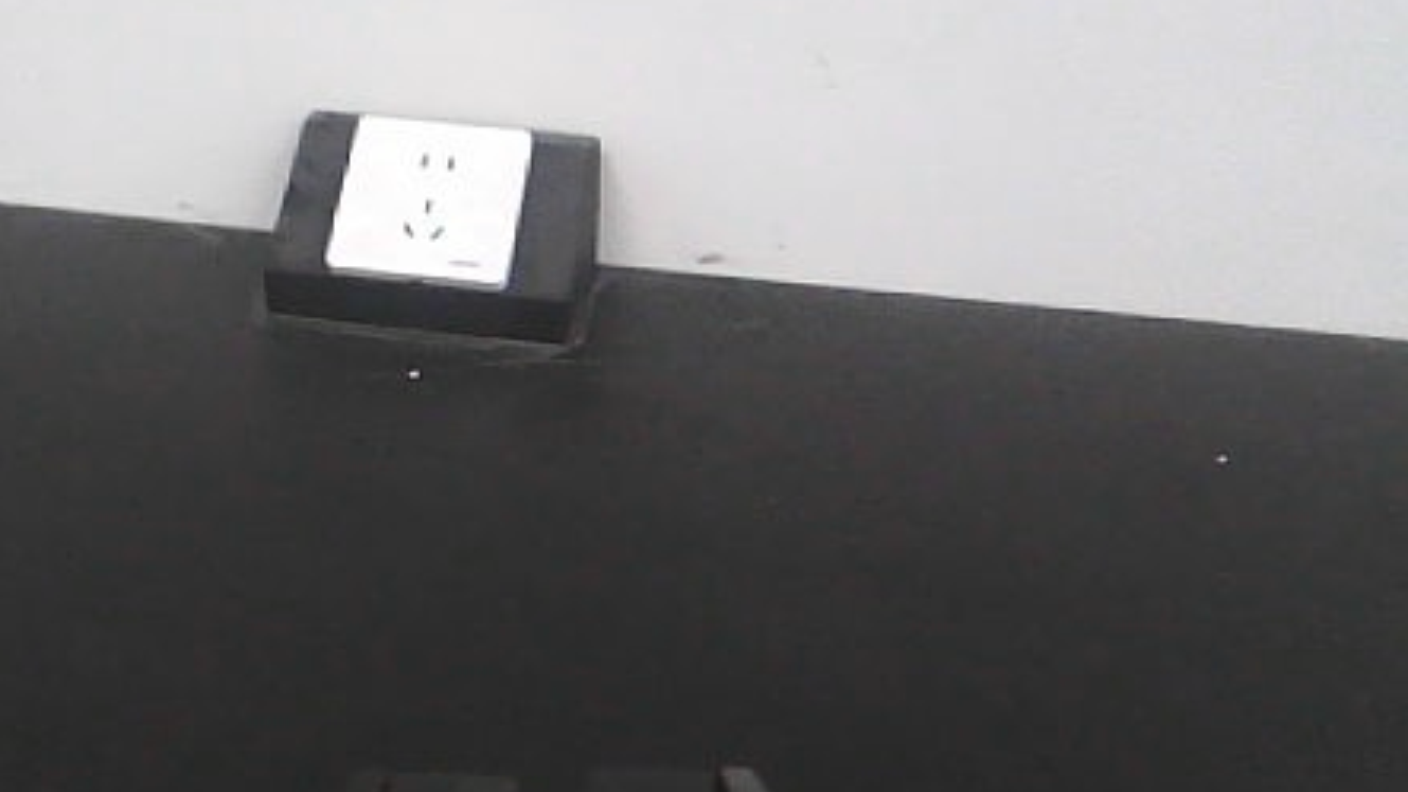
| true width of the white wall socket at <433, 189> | 8cm |
